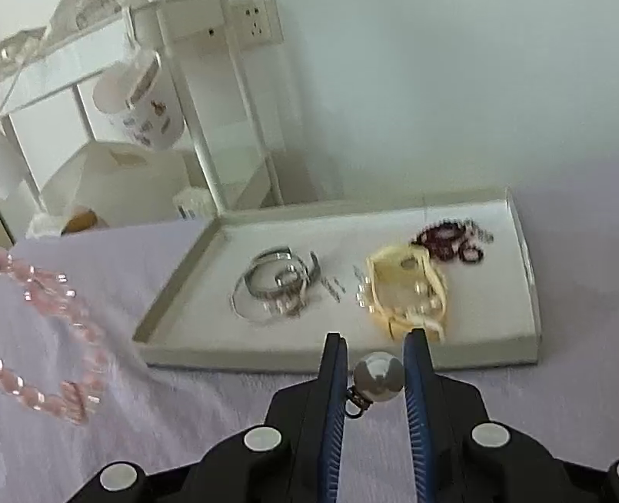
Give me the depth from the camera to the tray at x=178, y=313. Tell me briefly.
It's 16.0 in away.
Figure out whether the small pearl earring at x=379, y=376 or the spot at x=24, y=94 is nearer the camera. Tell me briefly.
That would be the small pearl earring at x=379, y=376.
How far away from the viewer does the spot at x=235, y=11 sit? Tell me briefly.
The spot at x=235, y=11 sits about 29.3 in away.
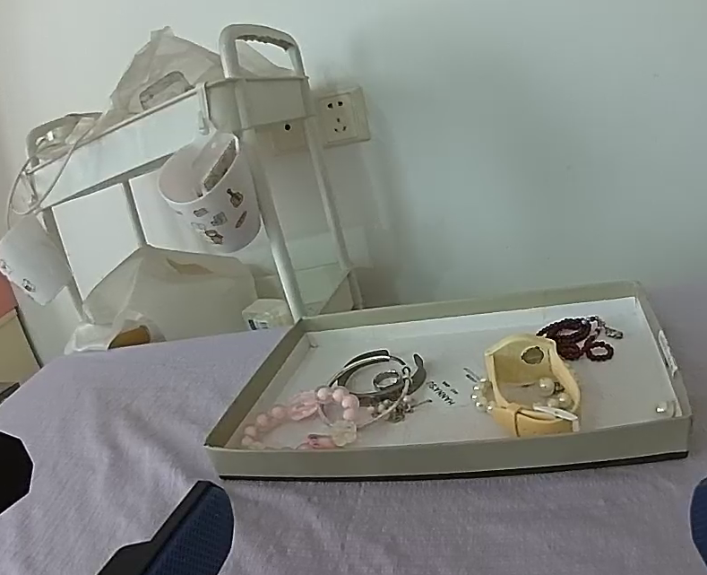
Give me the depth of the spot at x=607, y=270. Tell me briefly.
It's 31.0 in away.
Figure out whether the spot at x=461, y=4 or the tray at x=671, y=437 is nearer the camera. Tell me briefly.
That would be the tray at x=671, y=437.
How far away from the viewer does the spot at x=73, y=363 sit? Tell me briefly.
The spot at x=73, y=363 sits about 25.6 in away.
